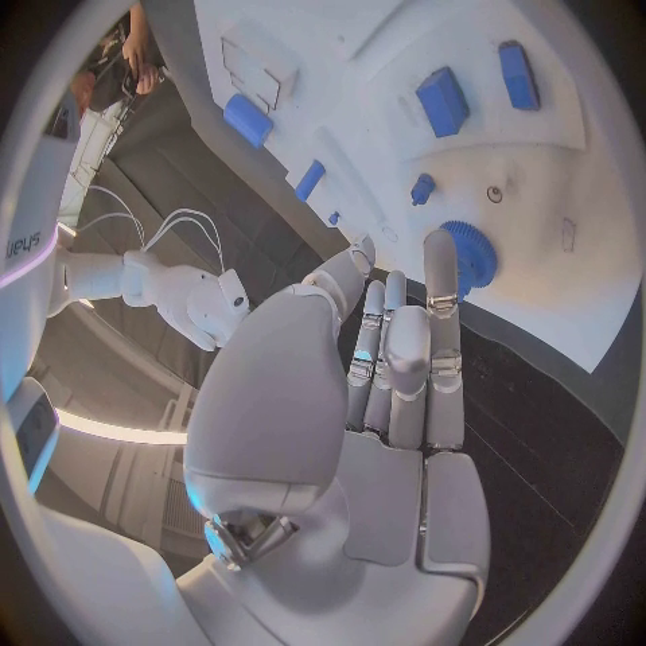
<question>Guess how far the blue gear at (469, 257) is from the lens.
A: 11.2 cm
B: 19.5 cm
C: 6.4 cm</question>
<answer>A</answer>
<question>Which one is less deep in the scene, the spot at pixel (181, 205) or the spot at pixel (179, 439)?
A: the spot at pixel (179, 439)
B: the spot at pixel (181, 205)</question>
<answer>B</answer>
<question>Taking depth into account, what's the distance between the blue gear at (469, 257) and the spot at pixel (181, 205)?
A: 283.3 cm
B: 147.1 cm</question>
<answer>B</answer>
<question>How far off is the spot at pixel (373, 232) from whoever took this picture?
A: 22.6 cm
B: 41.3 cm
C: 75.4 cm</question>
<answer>A</answer>
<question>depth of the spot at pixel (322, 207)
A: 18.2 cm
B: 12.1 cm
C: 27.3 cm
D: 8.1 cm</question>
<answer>C</answer>
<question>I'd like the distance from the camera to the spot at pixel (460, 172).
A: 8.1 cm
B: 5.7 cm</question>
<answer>A</answer>
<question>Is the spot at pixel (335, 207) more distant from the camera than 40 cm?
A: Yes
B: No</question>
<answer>B</answer>
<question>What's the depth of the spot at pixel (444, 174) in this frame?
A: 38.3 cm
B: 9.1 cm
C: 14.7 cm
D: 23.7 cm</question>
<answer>B</answer>
